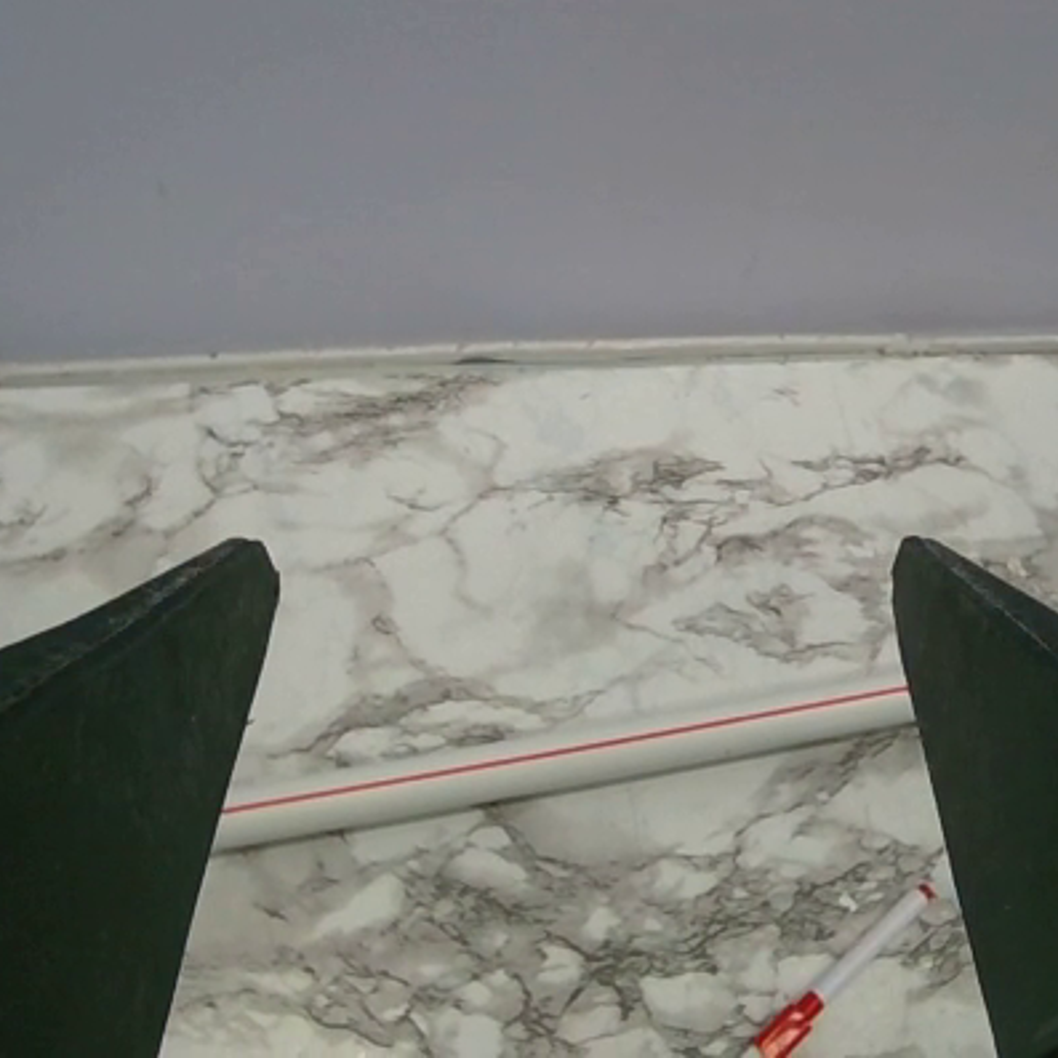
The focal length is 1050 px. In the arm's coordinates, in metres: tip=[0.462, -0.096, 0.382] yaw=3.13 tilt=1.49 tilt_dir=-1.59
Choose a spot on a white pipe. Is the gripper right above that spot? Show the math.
White pipe: pixel (451, 779)
Where the gripper would land: (544, 965)
Gap right in the image ≈ -0.046 m
Gap up in the image ≈ 0.076 m
Image right, in the arm's axes = (cos(yaw), sin(yaw)) = (cos(3.13), sin(3.13)) = (-1.000, 0.012)
Image up, in the arm's axes = (-sin(yaw), cos(yaw)) = (-0.012, -1.000)
Move = gap right * image right + gap up * image up = -0.046 * (-1.000, 0.012) + 0.076 * (-0.012, -1.000) = (0.045, -0.077) m
Goal = tip + move = (0.462, -0.096) + (0.045, -0.077) = (0.507, -0.173) m
Distance to move = sqrt(0.045^2 + (-0.077)^2) = 0.089 m
Lined up (within 0.02 m)? 0.089 >= 0.02, so no
